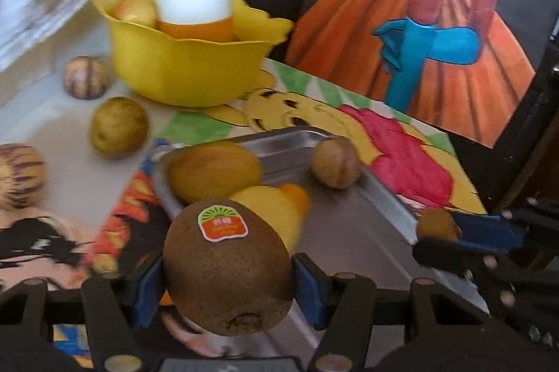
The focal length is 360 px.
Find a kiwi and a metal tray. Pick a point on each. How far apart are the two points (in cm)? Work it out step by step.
Kiwi: pixel (231, 284), depth ≈ 12.0 cm
Metal tray: pixel (359, 229), depth ≈ 29.5 cm
Gap in the image plane ≈ 11.3 cm
Depth gap = 29.5 − 12.0 = 17.5 cm
Straight-line distance = √(gap in the image plane² + depth gap²) = √(11.3² + 17.5²) = 20.8 cm
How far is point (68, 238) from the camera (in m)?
0.23
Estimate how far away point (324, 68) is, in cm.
73.9
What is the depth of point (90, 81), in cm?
35.2
